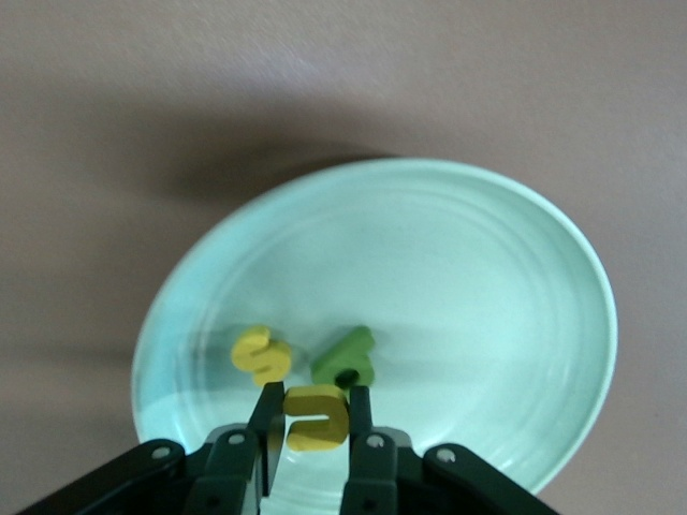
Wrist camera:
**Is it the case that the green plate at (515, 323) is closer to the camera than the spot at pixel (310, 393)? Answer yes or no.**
No.

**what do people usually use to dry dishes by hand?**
a dish towel

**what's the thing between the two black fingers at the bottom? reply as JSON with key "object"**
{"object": "yellow S-shaped piece"}

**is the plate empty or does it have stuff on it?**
It's not empty, there are a couple of small letter-like pieces on it.

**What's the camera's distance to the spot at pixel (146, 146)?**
14.7 centimetres.

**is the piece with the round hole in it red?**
no, it's green

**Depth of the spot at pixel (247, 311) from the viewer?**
17.0 centimetres.

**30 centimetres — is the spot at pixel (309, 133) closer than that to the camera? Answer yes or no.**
Yes.

